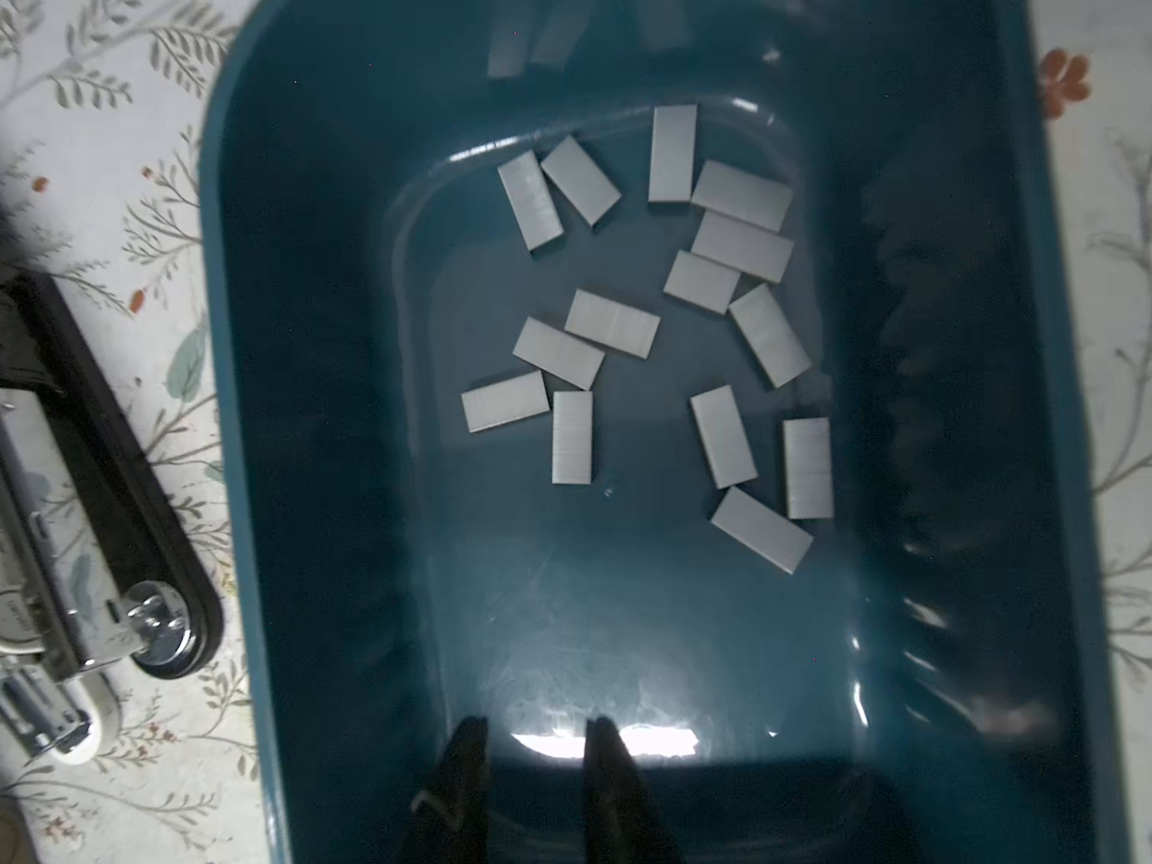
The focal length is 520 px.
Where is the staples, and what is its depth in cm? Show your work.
Pixel: (613, 325)
Edge pixels: (570, 310), (653, 338)
Apparent size = sqrt((653 - 570)**2 + (338 - 310)**2) = 88 px
True size ~ 2.7 cm
Distance from the camera = focal length * true size / apparent size = 520 * 2.7 / 88 = 16.0 cm
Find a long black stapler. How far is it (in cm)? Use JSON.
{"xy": [114, 476], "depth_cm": 18.7}
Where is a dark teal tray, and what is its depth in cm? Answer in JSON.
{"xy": [319, 480], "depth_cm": 13.8}
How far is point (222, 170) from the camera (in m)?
0.116
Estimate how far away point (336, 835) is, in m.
0.128
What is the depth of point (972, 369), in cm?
10.5
